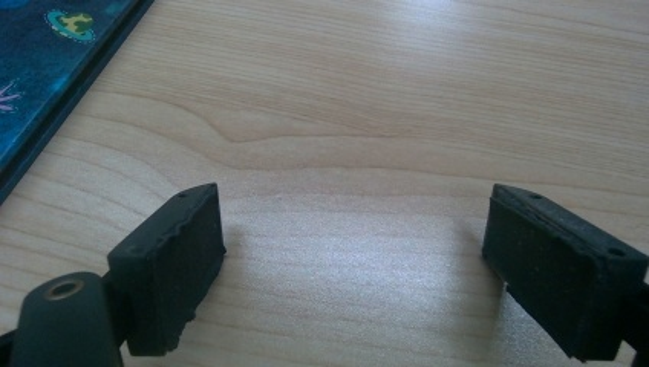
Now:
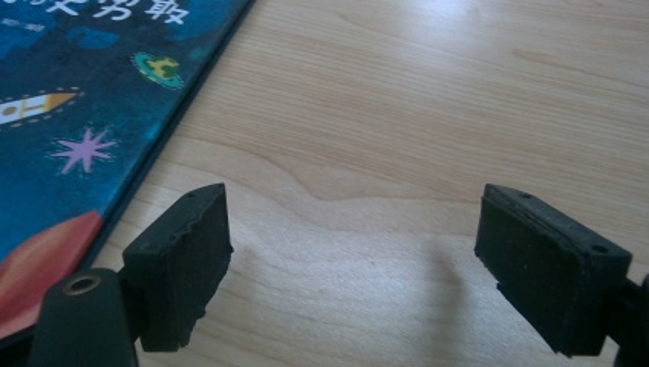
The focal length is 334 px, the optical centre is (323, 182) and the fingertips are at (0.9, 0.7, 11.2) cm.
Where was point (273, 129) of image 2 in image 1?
[191, 79]
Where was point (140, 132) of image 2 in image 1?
[46, 84]
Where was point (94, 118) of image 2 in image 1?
[1, 73]
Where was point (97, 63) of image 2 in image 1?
[8, 22]
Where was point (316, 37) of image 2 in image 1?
out of view
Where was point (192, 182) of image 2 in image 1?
[105, 133]
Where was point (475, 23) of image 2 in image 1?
out of view
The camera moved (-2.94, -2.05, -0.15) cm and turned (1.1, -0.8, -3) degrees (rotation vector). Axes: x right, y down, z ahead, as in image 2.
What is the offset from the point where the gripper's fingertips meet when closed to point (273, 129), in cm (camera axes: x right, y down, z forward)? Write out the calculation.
In image 1: (191, 79)
Lens distortion: small
Without the rotation = (191, 79) rotated by (-1.1, 0.8, 3) degrees = (202, 80)
Parallax in x = 202 − 273 = -71 px
Pixels from centre = 202 − 323 = -121 px
Depth = (focal length × move right − pixels from centre × move ahead) / parallax = (334 × (-2.94) − (-121) × (-0.15)) / (-71) = (-981.96 − 18.15) / (-71) = -1000.11 / (-71) = 14.1 cm
Right of the camera = (x − centre x) × depth / focal length = (273 − 323) × 14.1 / 334 = -2.1 cm
Down from the camera = (y − centre y) × depth / focal length = (129 − 182) × 14.1 / 334 = -2.2 cm
Offset = (right, down, depth) − fingertips = (-2.1, -2.2, 14.1) − (0.9, 0.7, 11.2) = (-3.0, -2.9, 2.9) cm
Between the fingers? no
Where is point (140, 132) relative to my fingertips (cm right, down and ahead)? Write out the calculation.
In image 1: (46, 84)
Lens distortion: small
Without the rotation = (46, 84) rotated by (-1.1, 0.8, 3) degrees = (61, 78)
Parallax in x = 61 − 140 = -79 px
Pixels from centre = 61 − 323 = -262 px
Depth = (focal length × move right − pixels from centre × move ahead) / parallax = (334 × (-2.94) − (-262) × (-0.15)) / (-79) = (-981.96 − 39.3) / (-79) = -1021.26 / (-79) = 12.9 cm
Right of the camera = (x − centre x) × depth / focal length = (140 − 323) × 12.9 / 334 = -7.1 cm
Down from the camera = (y − centre y) × depth / focal length = (132 − 182) × 12.9 / 334 = -1.9 cm
Offset = (right, down, depth) − fingertips = (-7.1, -1.9, 12.9) − (0.9, 0.7, 11.2) = (-8.0, -2.6, 1.7) cm
Between the fingers? no
